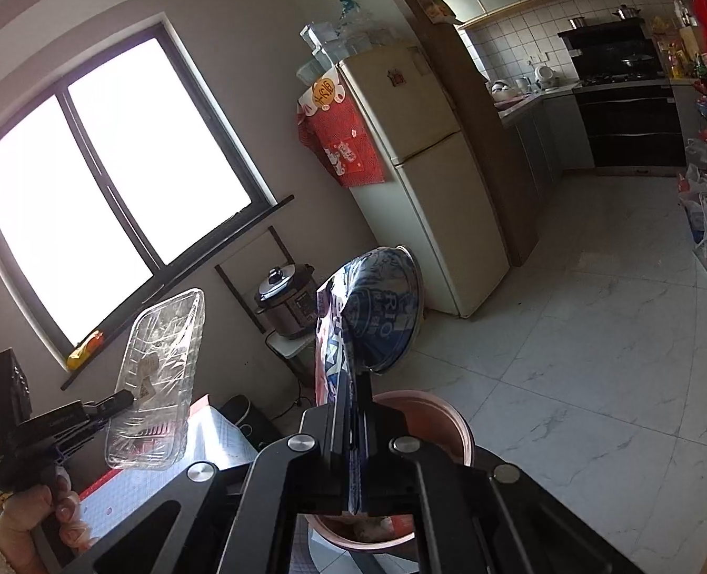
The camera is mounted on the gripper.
Of the two, the reddish-brown bin seen at (438, 421) and the spot at (606, 414), which one is farther back? (Use "missing" if it's out of view.)
=> The spot at (606, 414).
For this image, is the spot at (198, 280) less than 0.8 meters away from the camera?
=> No.
Checking: how far is the spot at (370, 223) from my camera right now?
=> 1.74 meters.
